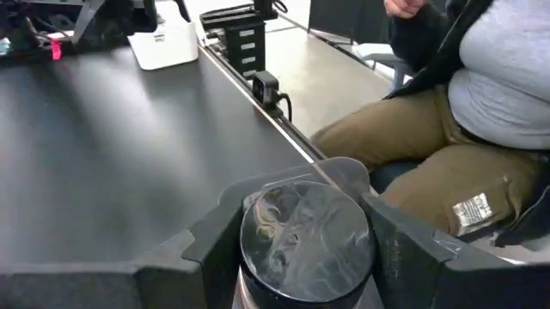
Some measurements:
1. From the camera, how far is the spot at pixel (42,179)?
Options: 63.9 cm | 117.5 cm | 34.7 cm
34.7 cm
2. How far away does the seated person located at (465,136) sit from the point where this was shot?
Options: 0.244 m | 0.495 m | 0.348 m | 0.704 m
0.704 m
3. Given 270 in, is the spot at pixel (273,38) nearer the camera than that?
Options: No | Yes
Yes
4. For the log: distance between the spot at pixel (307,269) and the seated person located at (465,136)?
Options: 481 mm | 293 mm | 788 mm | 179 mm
788 mm
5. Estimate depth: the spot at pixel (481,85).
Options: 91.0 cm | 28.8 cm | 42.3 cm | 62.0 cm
62.0 cm
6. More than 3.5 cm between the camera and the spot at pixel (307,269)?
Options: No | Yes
Yes
